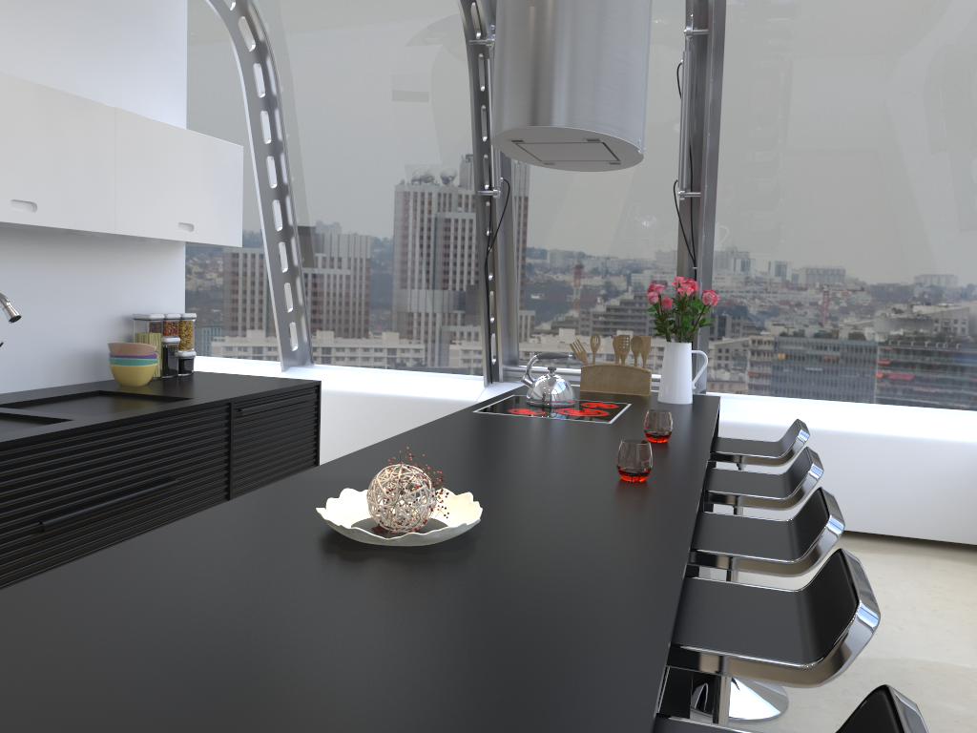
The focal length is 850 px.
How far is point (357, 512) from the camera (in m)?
1.703
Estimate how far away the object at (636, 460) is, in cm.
229.2
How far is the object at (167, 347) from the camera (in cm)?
421.0
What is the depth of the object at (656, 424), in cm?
291.8
